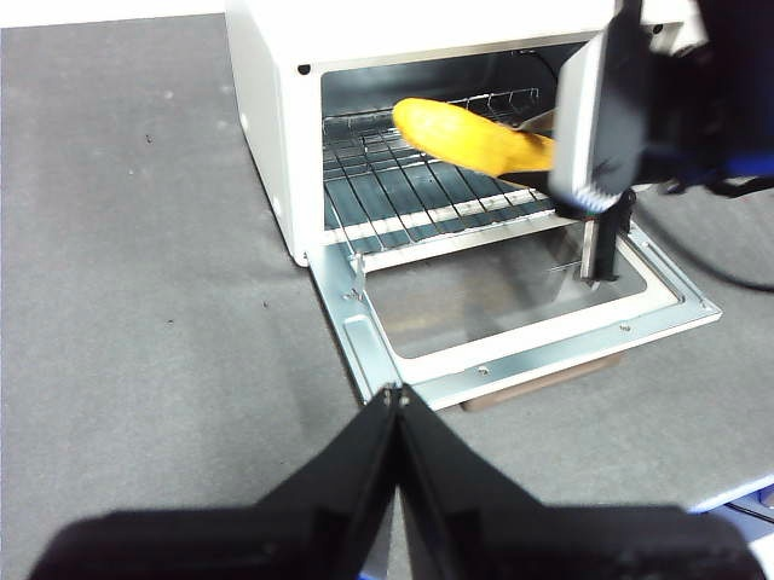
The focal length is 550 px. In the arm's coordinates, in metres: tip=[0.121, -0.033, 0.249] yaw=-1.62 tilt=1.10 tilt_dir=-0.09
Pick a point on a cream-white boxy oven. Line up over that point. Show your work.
Cream-white boxy oven: at (444, 266)
Where the gripper would land: below the image
Gap right in the image ≈ 0.063 m
Gap up in the image ≈ 0.289 m
Image right, in the arm's axes = (cos(yaw), sin(yaw)) = (cos(-1.62), sin(-1.62)) = (-0.049, -0.999)
Image up, in the arm's axes = (-sin(yaw), cos(yaw)) = (0.999, -0.049)
Move = gap right * image right + gap up * image up = 0.063 * (-0.049, -0.999) + 0.289 * (0.999, -0.049) = (0.286, -0.077) m
Goal = tip + move = (0.121, -0.033) + (0.286, -0.077) = (0.407, -0.110) m
Distance to move = sqrt(0.286^2 + (-0.077)^2) = 0.296 m
Lined up to begin with (within 0.02 m)? 0.296 >= 0.02, so no
